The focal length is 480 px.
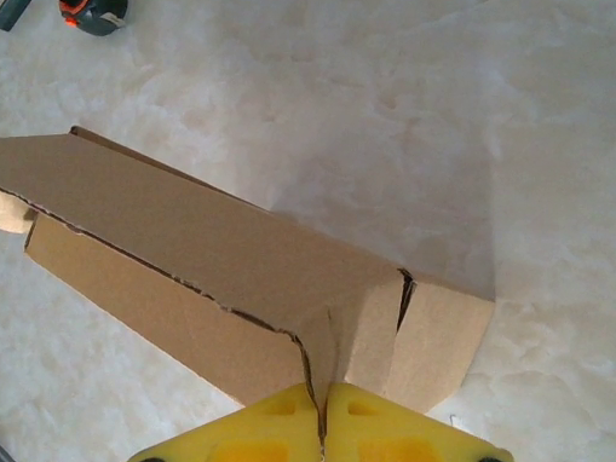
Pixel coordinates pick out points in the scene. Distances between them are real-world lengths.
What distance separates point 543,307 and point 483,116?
0.105m

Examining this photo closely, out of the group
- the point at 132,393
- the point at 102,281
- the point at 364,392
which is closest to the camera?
the point at 364,392

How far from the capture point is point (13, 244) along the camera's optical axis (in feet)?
1.514

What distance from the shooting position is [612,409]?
21.2cm

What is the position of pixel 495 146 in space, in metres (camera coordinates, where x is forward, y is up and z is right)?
(0.250, 0.045, 0.100)

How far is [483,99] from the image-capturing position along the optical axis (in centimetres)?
25.5

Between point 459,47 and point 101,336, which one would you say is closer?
point 459,47

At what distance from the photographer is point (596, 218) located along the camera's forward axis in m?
0.223

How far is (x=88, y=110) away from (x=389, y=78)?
0.283 meters

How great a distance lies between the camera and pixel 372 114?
0.944 ft

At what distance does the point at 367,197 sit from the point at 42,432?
13.79 inches

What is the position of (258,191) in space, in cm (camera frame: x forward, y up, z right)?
(32.4, 2.7, -3.3)

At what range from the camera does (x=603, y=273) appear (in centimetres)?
22.0

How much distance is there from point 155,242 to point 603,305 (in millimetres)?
208

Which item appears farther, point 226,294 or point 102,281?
point 102,281

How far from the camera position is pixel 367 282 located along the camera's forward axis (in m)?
0.100

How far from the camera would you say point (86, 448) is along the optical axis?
381 mm

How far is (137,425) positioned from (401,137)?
0.282 m

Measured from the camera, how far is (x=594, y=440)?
0.214m

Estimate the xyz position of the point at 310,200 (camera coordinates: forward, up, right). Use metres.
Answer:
(0.303, 0.020, 0.002)

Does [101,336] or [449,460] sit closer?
[449,460]

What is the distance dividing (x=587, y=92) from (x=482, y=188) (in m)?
0.068

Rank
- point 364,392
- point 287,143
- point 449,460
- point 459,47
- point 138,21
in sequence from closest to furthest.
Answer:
1. point 449,460
2. point 364,392
3. point 459,47
4. point 287,143
5. point 138,21
